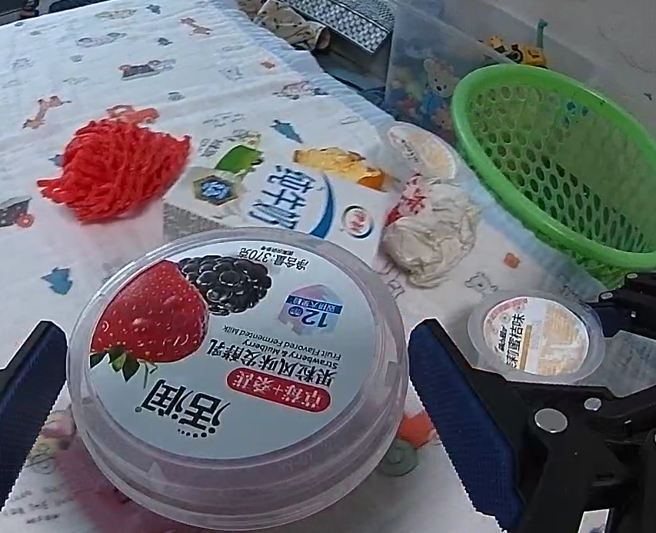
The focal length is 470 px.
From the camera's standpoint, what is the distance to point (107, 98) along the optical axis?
1.090 feet

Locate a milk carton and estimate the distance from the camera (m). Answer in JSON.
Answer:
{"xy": [275, 206], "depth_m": 0.234}

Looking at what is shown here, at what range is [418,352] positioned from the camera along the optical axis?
4.70 inches

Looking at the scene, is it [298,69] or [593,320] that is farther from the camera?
[298,69]

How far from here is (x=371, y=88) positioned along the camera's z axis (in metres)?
1.056

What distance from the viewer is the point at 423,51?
2.919 feet

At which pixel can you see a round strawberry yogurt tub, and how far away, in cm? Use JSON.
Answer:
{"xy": [237, 368], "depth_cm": 11.8}

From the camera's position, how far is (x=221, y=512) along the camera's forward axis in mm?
104

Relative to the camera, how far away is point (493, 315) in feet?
0.695

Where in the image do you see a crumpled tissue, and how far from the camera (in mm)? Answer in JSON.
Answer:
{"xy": [433, 233], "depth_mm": 254}

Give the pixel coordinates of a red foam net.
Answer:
[114, 168]

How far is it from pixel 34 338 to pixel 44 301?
0.138m

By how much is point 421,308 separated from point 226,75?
273 millimetres

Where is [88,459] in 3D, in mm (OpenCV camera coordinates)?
(-95, 85, 169)

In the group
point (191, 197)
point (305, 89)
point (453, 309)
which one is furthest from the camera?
point (305, 89)

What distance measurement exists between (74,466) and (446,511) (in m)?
0.162

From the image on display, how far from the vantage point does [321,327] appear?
0.129 m

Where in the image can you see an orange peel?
[341, 164]

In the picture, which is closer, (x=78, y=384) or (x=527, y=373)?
(x=78, y=384)

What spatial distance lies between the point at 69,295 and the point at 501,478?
0.214m

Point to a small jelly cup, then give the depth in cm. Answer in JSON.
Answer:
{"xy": [537, 341], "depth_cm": 20.7}

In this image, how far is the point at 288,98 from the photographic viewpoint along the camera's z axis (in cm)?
38.4

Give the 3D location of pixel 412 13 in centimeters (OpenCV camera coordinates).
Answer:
(18.5, -48.3, 82.7)
